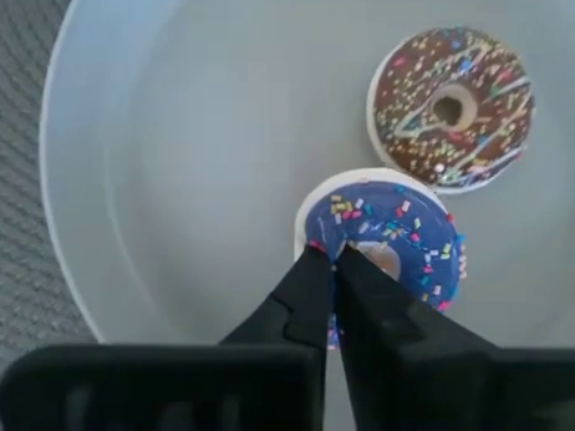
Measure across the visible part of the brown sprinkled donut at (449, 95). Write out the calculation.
Actual size: about 4.6 cm
Opposite edges: (379, 67), (522, 146)
Size in pixels = sqrt((522 - 379)^2 + (146 - 67)^2) = 163 px
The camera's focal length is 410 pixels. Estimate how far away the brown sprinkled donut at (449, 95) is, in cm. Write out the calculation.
Depth = focal length * actual size / size in pixels = 410 * 4.6 / 163 = 11.6 cm
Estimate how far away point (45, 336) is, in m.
0.13
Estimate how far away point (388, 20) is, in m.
0.14
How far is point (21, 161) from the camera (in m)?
0.14
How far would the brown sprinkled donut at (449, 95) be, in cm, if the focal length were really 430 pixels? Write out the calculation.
Depth = focal length * actual size / size in pixels = 430 * 4.6 / 163 = 12.1 cm
